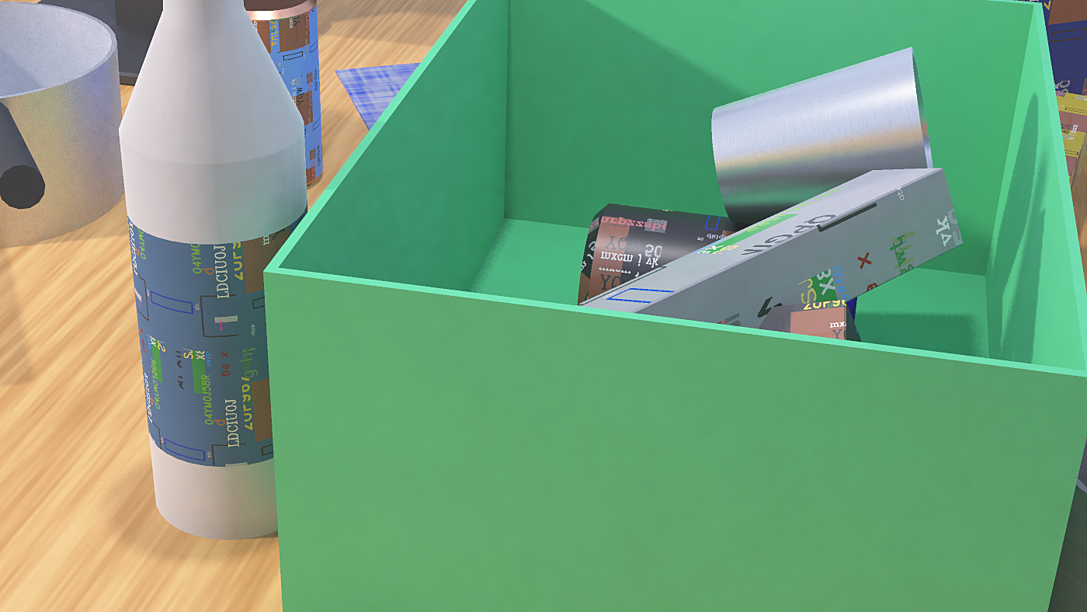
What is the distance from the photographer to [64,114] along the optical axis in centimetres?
98.7

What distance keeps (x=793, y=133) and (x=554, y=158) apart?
0.233 metres

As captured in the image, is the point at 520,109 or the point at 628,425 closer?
the point at 628,425

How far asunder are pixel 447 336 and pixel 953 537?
19.9 cm

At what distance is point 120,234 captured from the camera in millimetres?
1023

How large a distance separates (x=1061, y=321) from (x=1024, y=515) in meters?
0.088

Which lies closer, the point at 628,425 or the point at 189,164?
the point at 628,425

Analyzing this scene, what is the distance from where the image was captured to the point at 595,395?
2.044ft

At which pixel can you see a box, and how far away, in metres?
[803, 253], 0.702 metres

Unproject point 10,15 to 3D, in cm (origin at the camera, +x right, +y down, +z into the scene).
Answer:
(-34.6, -18.8, 109.8)

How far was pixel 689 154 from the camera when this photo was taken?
1.001 metres

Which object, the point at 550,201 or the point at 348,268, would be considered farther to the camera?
the point at 550,201

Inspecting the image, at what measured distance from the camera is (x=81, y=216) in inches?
40.38

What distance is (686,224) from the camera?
861mm

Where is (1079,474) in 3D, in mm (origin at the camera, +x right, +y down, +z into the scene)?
(232, 73, 733)

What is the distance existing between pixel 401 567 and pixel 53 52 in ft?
1.863

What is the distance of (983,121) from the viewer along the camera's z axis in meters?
0.955

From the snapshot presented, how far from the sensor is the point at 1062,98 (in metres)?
1.155
